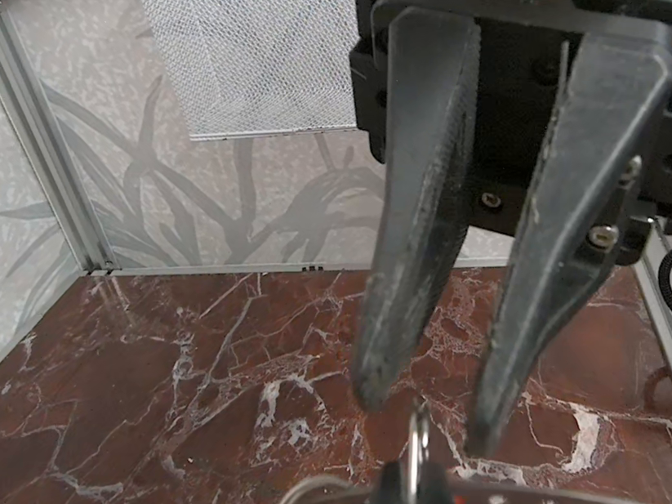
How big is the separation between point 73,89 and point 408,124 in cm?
72.0

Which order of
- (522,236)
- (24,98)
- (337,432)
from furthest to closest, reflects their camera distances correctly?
(24,98) > (337,432) > (522,236)

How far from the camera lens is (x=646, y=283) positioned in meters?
0.56

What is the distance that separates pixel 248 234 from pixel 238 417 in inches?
11.71

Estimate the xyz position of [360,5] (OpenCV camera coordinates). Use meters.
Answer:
(0.007, -0.062, 0.143)

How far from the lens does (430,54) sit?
118 mm

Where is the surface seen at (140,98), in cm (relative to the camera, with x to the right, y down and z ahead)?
(-23.9, -18.4, 71.6)

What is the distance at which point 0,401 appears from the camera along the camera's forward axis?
642 mm

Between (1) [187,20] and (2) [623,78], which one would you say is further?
(1) [187,20]

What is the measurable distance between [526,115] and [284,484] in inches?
16.66

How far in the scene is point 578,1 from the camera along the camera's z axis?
0.12 m

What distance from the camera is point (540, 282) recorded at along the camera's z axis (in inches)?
3.75

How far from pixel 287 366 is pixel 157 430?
0.13 metres

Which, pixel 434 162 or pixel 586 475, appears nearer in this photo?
pixel 434 162

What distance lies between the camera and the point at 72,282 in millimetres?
801

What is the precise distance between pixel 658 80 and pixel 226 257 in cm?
76.3

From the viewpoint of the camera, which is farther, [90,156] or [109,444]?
[90,156]

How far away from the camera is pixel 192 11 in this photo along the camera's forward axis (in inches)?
20.63

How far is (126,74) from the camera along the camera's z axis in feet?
2.30

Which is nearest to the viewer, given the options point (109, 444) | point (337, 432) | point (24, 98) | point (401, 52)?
point (401, 52)

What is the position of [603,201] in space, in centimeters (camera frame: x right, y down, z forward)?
(5.2, -0.9, 10.0)

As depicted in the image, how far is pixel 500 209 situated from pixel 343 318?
1.580ft

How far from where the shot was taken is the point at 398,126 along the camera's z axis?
0.11 meters
